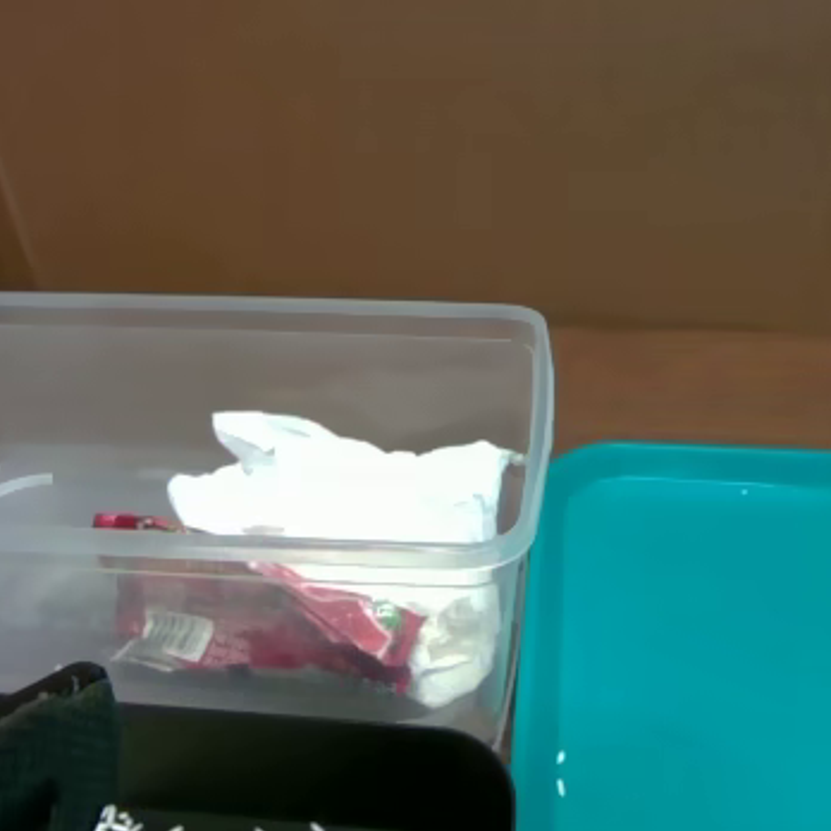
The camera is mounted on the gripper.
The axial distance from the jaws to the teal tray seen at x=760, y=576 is 22.3 cm.
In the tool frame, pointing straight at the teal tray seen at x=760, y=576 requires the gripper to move down.
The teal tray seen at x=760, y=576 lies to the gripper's right.
